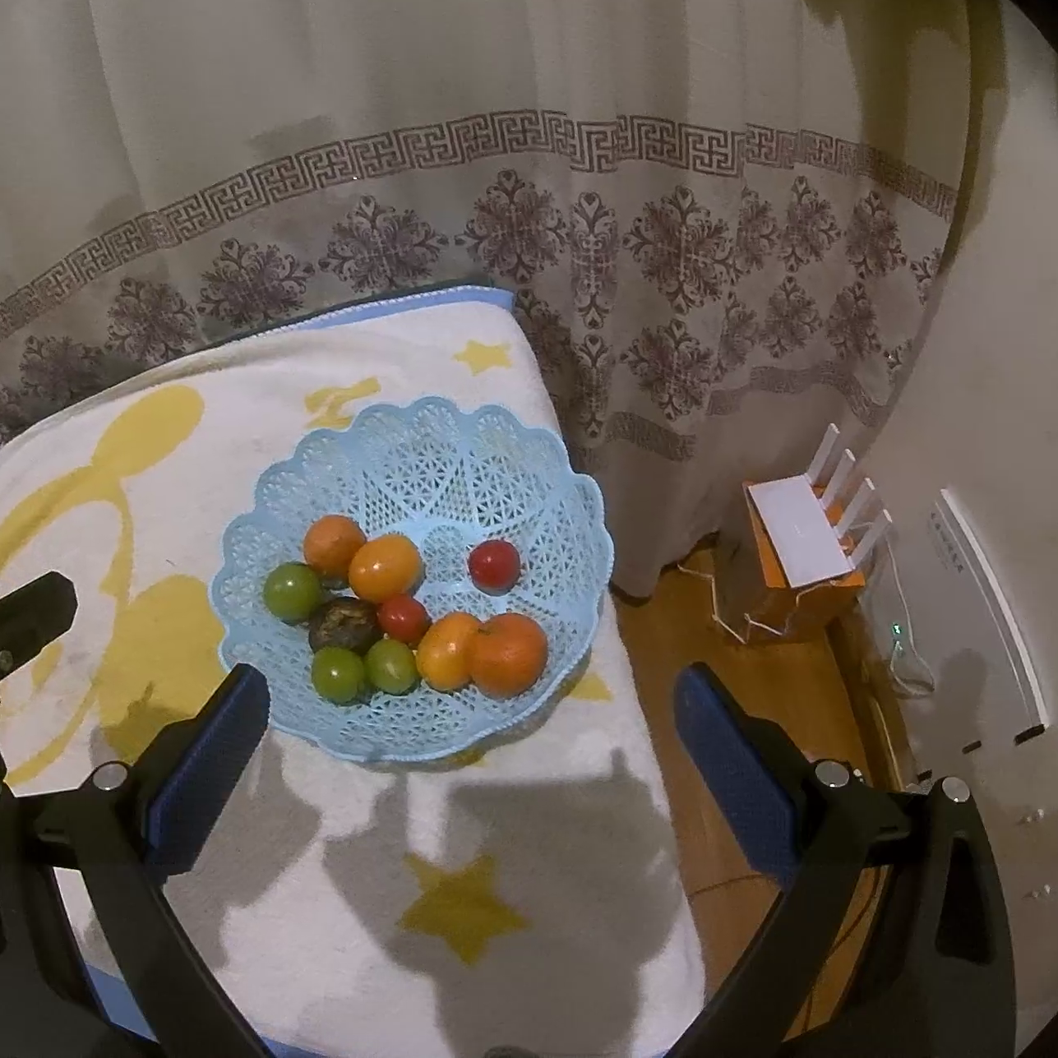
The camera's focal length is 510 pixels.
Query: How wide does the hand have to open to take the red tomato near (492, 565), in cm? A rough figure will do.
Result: ~3 cm
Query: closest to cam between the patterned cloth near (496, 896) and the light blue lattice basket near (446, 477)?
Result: the patterned cloth
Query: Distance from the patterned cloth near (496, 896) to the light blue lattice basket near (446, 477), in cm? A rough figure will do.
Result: ~25 cm
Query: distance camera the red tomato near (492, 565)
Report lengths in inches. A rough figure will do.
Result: ~11 in
